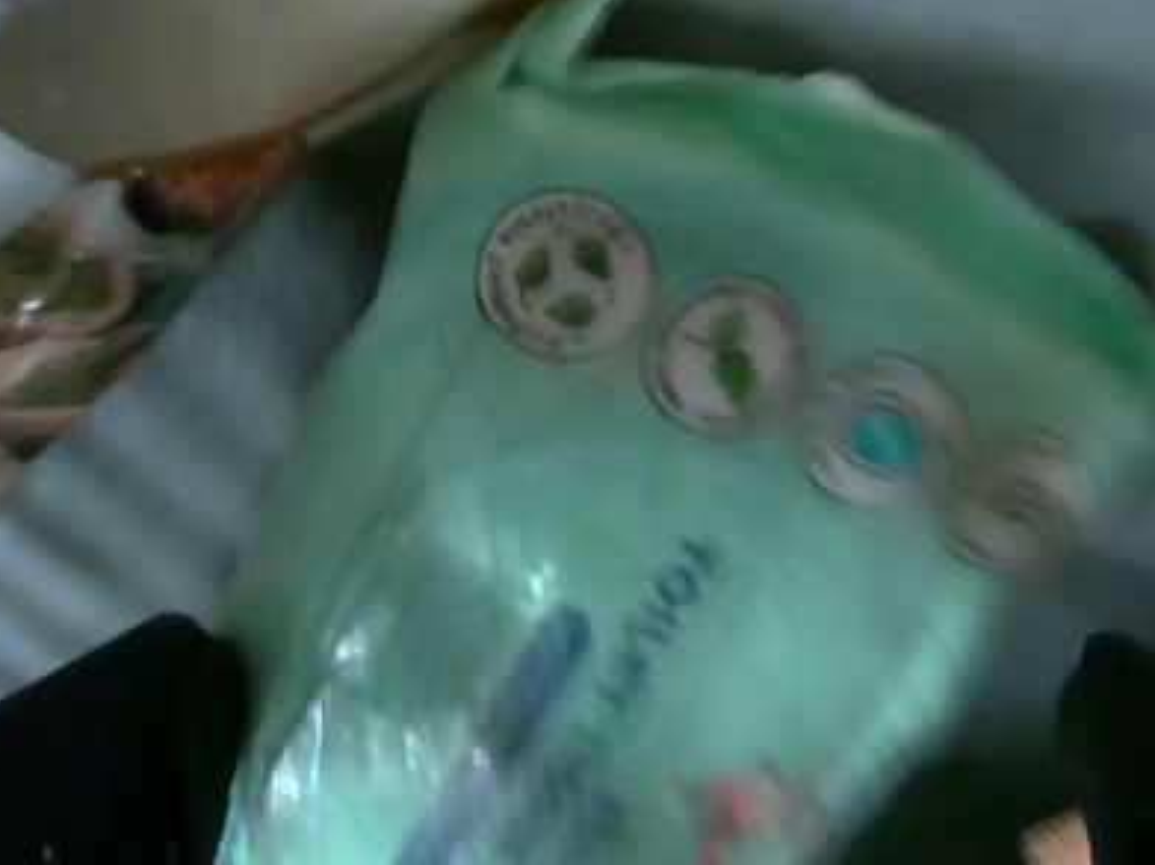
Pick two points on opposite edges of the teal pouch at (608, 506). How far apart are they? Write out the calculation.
Real size ≈ 6.3 cm
Edge pixels: (333, 365), (964, 689)
Size in the image = √((964 - 333)² + (689 - 365)²) = 709 px
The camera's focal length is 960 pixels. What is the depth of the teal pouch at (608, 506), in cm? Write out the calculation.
Distance from the camera = focal length · real size / size in the image = 960 · 6.3 / 709 = 8.5 cm
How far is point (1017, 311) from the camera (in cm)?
8.5
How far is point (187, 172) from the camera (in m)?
0.075
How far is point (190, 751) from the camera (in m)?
0.089
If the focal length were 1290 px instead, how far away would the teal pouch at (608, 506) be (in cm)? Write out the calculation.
Distance from the camera = focal length · real size / size in the image = 1290 · 6.3 / 709 = 11.5 cm
